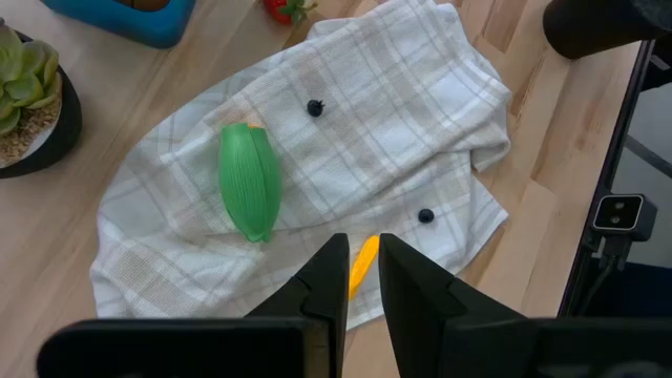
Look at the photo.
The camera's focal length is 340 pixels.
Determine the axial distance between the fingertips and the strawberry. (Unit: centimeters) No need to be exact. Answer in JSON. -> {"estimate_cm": 26}
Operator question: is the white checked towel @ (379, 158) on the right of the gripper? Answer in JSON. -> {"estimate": true}
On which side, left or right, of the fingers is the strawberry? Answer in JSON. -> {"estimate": "left"}
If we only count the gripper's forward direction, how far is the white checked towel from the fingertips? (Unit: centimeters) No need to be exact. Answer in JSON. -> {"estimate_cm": 22}
